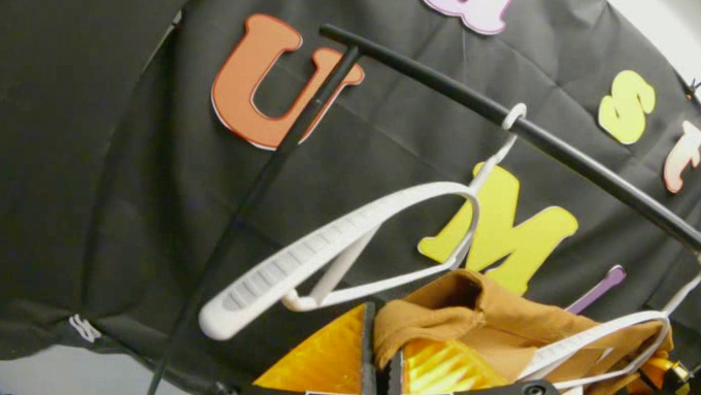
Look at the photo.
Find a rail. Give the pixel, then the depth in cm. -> (x=552, y=146), 20cm
